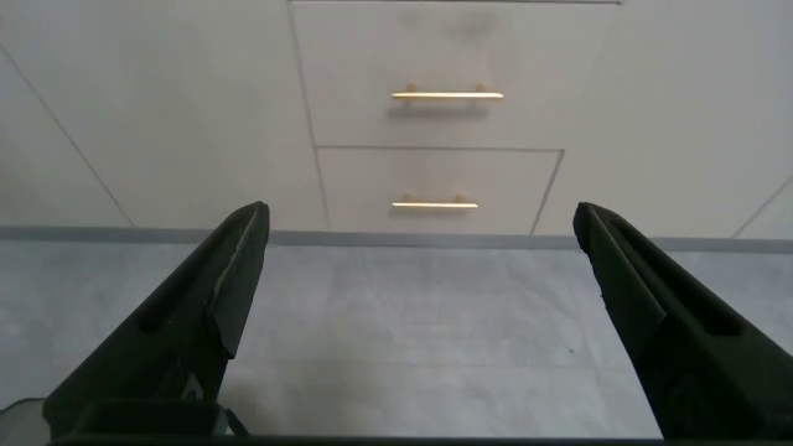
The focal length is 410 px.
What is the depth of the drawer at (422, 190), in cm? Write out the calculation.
Real span ≈ 40.7 cm
Edge pixels: (325, 189), (545, 193)
Span in pixels = √((545 - 325)² + (193 - 189)²) = 220 px
Depth = focal length × real span / span in pixels = 410 × 40.7 / 220 = 75.8 cm
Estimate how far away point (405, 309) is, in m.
0.770
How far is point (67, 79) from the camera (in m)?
0.585
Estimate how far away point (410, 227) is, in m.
0.838
